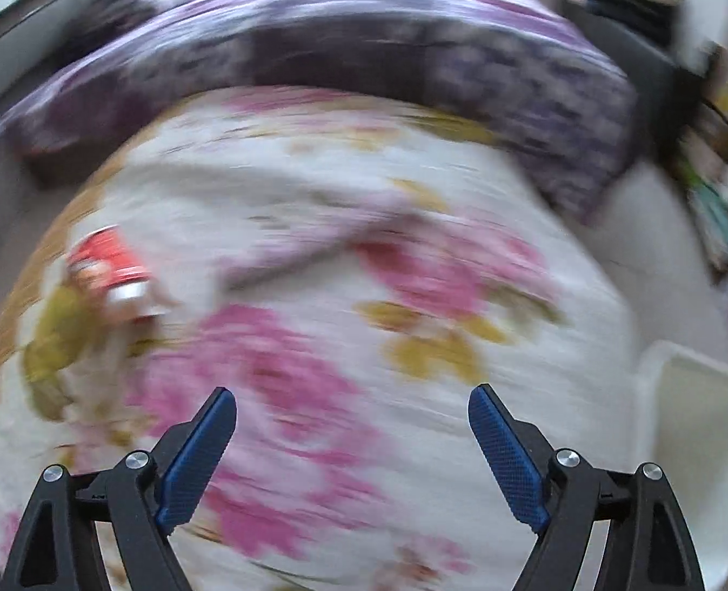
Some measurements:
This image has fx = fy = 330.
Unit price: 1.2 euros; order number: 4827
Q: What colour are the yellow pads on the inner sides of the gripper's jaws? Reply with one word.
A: Blue
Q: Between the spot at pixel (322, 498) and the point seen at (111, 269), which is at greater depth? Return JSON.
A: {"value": "point seen at (111, 269)"}
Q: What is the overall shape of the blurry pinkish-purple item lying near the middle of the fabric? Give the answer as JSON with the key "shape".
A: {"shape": "long and thin"}
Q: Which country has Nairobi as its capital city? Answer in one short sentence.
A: Nairobi is the capital of Kenya.
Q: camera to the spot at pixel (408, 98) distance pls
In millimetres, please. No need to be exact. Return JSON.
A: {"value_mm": 358}
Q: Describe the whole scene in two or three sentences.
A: A gripper with two dark jaws and blue pads reaches over a pale surface covered in a floral fabric. A small red and white object and a long, blurry pinkish-purple item lie on it. Behind is a purple and grey patterned fabric, and part of a white container shows at the right edge.
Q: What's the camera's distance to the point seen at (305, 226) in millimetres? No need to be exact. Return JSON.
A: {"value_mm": 241}
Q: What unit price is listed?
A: 1.2 euros
